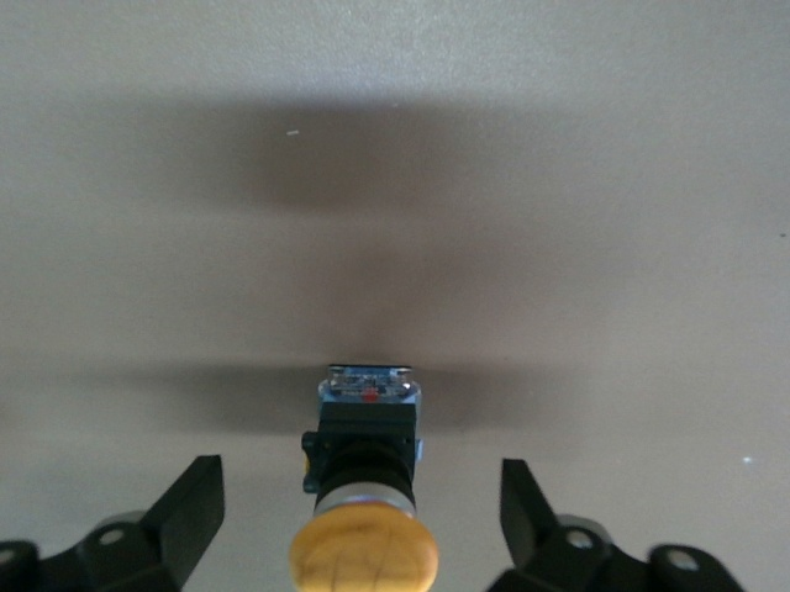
The yellow button at [362, 558]: nearer than 10 centimetres to the end effector's fingertips? Answer: yes
